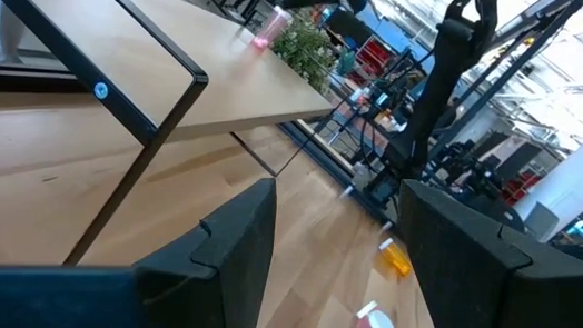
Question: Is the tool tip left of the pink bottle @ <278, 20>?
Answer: no

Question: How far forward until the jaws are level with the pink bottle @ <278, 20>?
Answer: 42.0 centimeters

